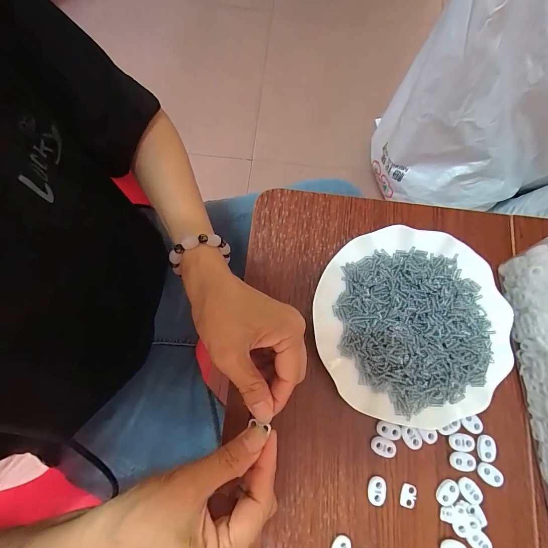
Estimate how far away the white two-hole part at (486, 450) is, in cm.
28.7
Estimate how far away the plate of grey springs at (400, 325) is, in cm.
30.7
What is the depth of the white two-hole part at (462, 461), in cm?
28.5
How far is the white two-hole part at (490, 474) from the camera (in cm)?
28.2
